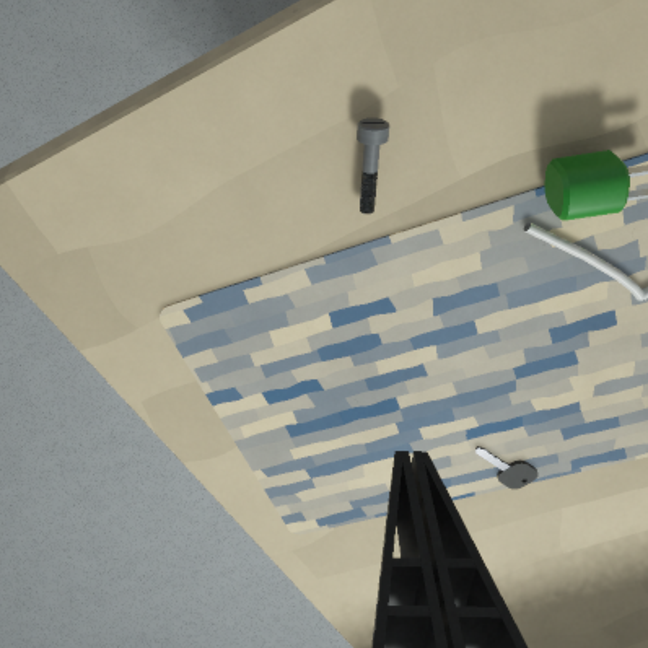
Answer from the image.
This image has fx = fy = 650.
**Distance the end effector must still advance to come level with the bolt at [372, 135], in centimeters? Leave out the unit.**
20.1

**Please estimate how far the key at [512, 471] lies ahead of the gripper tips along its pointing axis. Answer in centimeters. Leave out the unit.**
22.1

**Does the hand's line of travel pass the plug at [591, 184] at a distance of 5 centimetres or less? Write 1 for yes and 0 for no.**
0

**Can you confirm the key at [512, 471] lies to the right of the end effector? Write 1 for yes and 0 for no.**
1

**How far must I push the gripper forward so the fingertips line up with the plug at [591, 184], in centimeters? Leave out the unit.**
18.9

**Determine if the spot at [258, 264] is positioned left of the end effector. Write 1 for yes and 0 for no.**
1

